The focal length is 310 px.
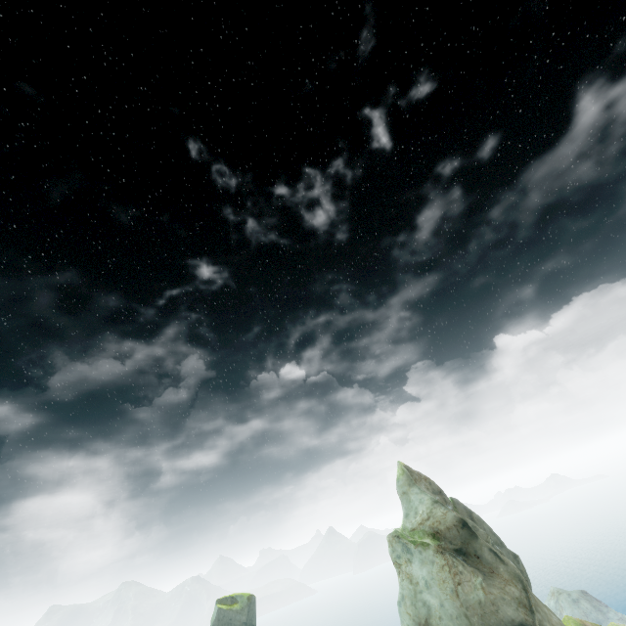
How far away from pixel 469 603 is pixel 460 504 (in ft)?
58.5

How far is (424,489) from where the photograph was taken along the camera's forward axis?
126 ft

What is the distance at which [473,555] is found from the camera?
31734 mm

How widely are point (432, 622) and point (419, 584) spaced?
2.77 meters

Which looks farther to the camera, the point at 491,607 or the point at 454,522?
the point at 454,522

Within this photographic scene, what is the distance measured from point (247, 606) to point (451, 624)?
3784cm

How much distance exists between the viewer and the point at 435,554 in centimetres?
3175

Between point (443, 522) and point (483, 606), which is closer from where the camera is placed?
point (483, 606)

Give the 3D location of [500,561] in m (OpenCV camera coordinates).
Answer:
(18.43, 24.49, 30.80)

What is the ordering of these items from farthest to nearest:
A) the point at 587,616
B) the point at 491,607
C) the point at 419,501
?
the point at 587,616, the point at 419,501, the point at 491,607

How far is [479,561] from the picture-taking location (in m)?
31.2

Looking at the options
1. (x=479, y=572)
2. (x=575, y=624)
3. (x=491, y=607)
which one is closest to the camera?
(x=491, y=607)

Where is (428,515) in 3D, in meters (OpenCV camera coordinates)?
(12.76, 22.35, 34.47)

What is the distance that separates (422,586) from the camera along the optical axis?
3089cm

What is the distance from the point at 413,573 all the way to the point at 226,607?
123ft

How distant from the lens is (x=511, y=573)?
98.1 ft

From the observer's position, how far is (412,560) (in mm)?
32594

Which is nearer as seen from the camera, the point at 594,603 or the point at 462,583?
the point at 462,583

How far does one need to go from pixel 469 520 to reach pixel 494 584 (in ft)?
28.4

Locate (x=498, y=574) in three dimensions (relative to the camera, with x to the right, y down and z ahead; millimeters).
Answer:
(17756, 25065, 29984)

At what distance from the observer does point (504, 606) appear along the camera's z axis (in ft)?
91.2

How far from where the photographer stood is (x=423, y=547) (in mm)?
32656

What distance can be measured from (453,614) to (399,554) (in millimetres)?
6399
